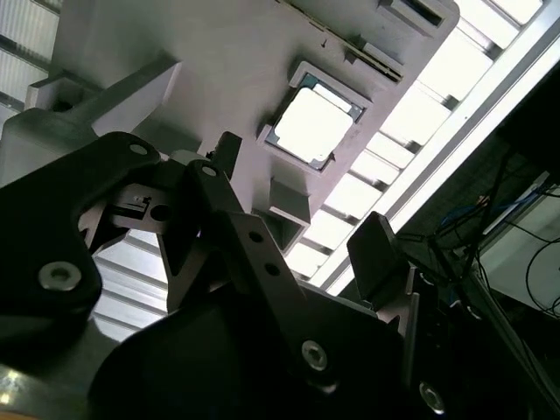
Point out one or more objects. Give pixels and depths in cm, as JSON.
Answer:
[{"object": "cpu", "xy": [314, 125], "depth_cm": 23.5}]

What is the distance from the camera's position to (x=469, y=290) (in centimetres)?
101.7

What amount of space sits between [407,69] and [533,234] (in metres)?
1.25

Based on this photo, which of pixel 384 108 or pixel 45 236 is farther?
pixel 384 108

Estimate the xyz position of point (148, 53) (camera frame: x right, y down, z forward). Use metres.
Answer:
(-0.086, -0.101, 0.226)

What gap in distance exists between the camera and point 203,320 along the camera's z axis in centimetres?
7.0

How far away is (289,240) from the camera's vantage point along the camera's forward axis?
261 millimetres

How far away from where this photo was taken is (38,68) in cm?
23.6

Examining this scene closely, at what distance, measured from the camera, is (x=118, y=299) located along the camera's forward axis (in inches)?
14.15

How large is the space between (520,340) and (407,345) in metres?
1.14

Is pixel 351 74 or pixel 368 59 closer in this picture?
pixel 368 59

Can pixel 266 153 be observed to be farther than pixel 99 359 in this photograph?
Yes

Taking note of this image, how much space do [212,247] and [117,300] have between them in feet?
1.04

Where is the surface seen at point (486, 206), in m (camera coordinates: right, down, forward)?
(0.666, -0.004, 1.100)

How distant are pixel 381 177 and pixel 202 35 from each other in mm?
169

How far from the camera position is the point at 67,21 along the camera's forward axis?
216mm

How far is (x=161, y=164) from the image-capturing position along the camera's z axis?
112 millimetres

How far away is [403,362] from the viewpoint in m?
0.08
